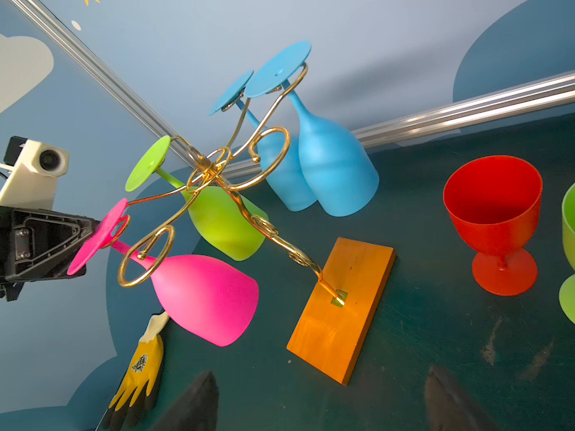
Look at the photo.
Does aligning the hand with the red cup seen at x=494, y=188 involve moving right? Yes
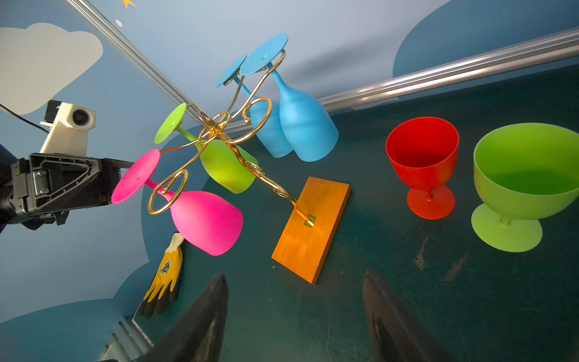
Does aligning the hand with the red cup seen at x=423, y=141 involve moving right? Yes
